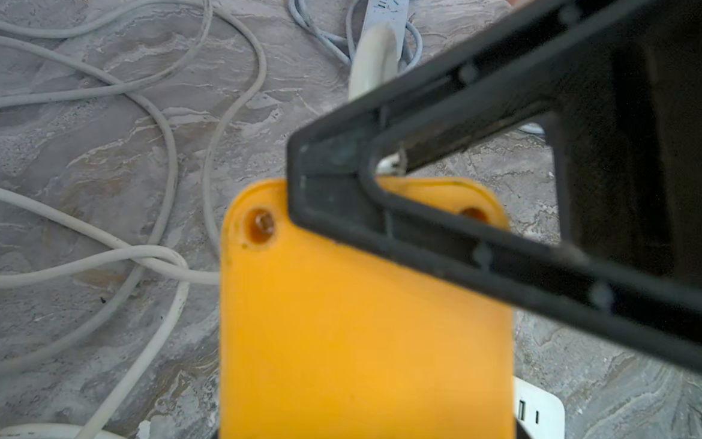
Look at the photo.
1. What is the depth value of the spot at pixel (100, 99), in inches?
13 in.
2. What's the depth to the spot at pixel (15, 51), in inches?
13 in.
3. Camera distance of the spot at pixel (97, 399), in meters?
0.25 m.
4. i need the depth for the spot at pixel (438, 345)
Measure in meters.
0.06 m.
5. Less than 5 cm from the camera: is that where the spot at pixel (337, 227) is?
No.
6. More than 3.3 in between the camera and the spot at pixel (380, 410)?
No.
